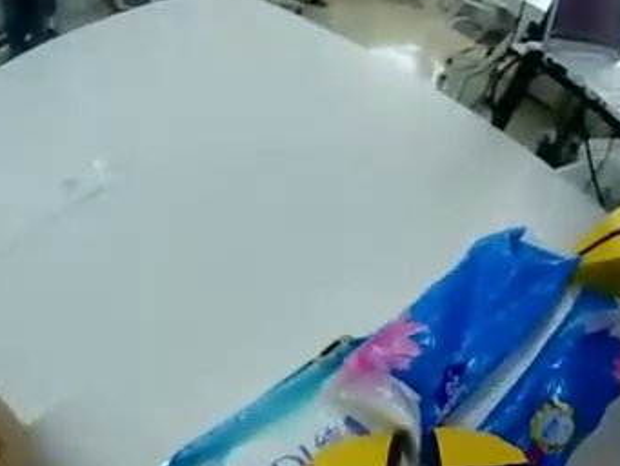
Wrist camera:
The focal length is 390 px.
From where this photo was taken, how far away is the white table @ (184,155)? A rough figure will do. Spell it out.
Fifteen inches
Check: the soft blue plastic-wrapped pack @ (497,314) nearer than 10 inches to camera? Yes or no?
Yes
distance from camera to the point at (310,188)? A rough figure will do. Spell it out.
Fourteen inches
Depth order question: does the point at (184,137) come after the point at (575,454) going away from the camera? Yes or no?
Yes
